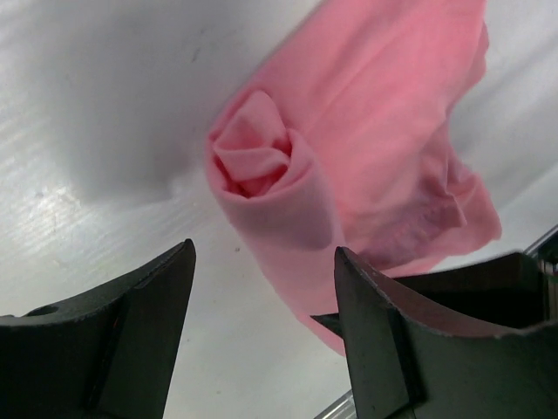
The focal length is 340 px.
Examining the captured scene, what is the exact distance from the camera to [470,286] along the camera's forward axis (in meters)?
0.179

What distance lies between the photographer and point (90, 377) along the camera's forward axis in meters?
0.069

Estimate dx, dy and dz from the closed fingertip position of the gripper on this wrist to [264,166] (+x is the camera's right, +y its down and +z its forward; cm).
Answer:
(0.0, -3.9, 0.9)

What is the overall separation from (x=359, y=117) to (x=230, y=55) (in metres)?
0.081

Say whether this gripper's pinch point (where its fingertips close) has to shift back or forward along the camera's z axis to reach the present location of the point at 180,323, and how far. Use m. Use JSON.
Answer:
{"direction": "back", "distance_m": 0.020}

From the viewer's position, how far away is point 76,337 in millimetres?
64

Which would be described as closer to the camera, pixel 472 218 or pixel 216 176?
pixel 216 176

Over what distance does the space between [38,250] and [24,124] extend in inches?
2.31

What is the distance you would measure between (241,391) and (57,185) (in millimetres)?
230

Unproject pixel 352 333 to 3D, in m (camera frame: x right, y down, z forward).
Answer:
(0.025, 0.041, 0.114)

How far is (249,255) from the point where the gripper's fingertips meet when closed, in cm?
6.6

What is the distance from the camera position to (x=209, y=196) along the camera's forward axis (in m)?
0.179

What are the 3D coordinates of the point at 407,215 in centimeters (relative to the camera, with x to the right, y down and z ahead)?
(9.5, 0.2, 24.8)

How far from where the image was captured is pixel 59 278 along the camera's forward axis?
0.539 ft

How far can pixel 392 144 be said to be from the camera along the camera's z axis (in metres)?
0.206

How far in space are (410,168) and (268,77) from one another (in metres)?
0.119

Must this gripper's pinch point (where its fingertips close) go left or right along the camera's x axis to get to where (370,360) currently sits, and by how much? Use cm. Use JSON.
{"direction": "right", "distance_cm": 3.1}

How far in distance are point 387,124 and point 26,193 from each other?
183 mm

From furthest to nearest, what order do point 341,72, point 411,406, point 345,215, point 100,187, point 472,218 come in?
point 472,218 > point 345,215 > point 341,72 > point 100,187 > point 411,406

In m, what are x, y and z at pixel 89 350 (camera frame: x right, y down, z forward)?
(-0.038, 0.028, 0.068)

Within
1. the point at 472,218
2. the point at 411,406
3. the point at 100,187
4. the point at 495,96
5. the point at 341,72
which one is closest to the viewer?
the point at 411,406

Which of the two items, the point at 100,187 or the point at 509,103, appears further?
the point at 509,103

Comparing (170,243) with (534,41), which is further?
(534,41)

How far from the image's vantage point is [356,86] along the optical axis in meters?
0.182

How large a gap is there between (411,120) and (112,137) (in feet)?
0.535

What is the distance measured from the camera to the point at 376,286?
0.315ft

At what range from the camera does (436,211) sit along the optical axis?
256 mm
